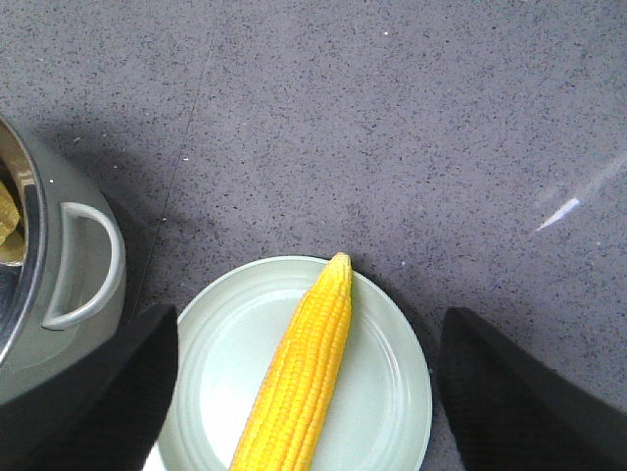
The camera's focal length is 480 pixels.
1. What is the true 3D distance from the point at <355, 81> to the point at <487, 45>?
13.4 centimeters
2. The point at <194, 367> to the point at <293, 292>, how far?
9.2 centimeters
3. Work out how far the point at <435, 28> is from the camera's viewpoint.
47.8 centimeters
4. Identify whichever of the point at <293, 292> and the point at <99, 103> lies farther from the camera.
the point at <99, 103>
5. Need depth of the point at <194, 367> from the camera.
36.5 centimeters
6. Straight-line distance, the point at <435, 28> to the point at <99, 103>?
32.8 centimeters
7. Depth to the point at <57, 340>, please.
28.7 centimeters
